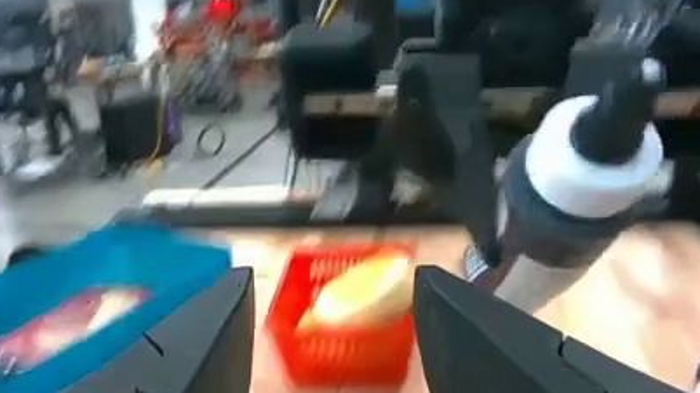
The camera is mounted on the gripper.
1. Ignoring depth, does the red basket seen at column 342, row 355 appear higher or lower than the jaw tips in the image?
In the image, the red basket seen at column 342, row 355 appears lower than the jaw tips.
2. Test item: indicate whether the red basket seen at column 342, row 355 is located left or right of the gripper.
Should be right.
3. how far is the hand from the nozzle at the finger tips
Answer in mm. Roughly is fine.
About 72 millimetres from the nozzle.
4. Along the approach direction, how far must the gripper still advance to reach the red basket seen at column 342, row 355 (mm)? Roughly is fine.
About 254 millimetres.
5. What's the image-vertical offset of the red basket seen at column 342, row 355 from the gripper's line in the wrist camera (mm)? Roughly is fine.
Move 204 millimetres down.
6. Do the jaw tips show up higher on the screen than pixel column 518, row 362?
Yes.
